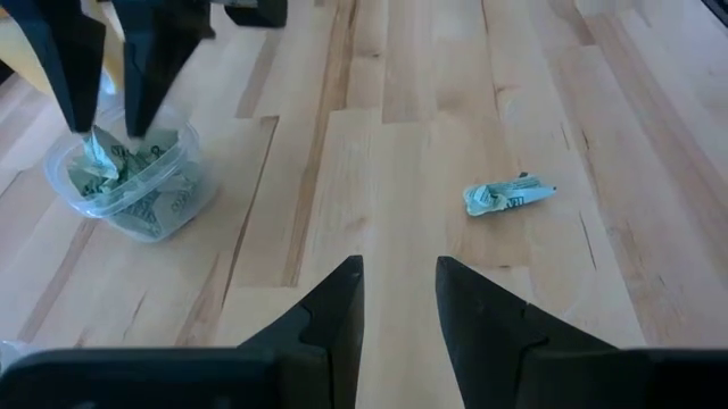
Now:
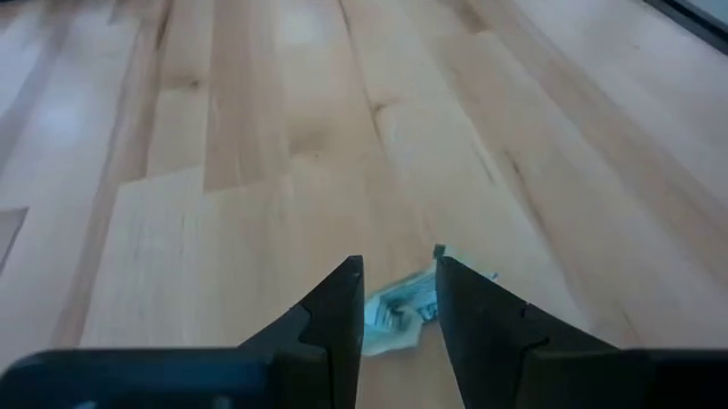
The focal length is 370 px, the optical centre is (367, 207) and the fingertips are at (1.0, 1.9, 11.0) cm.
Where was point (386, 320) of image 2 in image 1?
[487, 199]
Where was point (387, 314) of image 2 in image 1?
[488, 194]
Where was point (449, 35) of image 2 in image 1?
[563, 45]
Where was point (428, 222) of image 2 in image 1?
[520, 160]
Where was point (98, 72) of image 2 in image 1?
[310, 39]
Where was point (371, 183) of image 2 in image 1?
[487, 135]
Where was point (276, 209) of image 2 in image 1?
[426, 141]
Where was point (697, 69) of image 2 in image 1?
out of view
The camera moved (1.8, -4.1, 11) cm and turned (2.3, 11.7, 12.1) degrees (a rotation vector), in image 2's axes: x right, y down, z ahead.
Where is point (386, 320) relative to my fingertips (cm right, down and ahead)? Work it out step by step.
In image 1: (487, 199)
Lens distortion: small
Without the rotation = (487, 199) rotated by (-2.3, -11.7, -12.1) degrees = (406, 198)
Disparity in y = 198 - 320 = -122 px
Pixels from centre = 198 - 207 = -9 px
Depth = (focal length * move down - pixels from centre * move ahead) / disparity = (370 * (-4.1) - (-9) * 11) / (-122) = (-1517 - (-99)) / (-122) = -1418 / (-122) = 11.6 cm
Right of the camera = (x - centre x) * depth / focal length = (386 - 367) * 11.6 / 370 = 0.6 cm
Down from the camera = (y - centre y) * depth / focal length = (320 - 207) * 11.6 / 370 = 3.5 cm
Offset = (right, down, depth) - fingertips = (0.6, 3.5, 11.6) - (1.0, 1.9, 11.0) = (-0.4, 1.6, 0.6) cm
Between the fingers? maybe
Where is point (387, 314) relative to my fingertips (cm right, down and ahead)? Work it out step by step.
In image 1: (488, 194)
Lens distortion: small
Without the rotation = (488, 194) rotated by (-2.3, -11.7, -12.1) degrees = (405, 193)
Disparity in y = 193 - 314 = -121 px
Pixels from centre = 193 - 207 = -14 px
Depth = (focal length * move down - pixels from centre * move ahead) / disparity = (370 * (-4.1) - (-14) * 11) / (-121) = (-1517 - (-154)) / (-121) = -1363 / (-121) = 11.3 cm
Right of the camera = (x - centre x) * depth / focal length = (387 - 367) * 11.3 / 370 = 0.6 cm
Down from the camera = (y - centre y) * depth / focal length = (314 - 207) * 11.3 / 370 = 3.3 cm
Offset = (right, down, depth) - fingertips = (0.6, 3.3, 11.3) - (1.0, 1.9, 11.0) = (-0.4, 1.4, 0.3) cm
Between the fingers? maybe
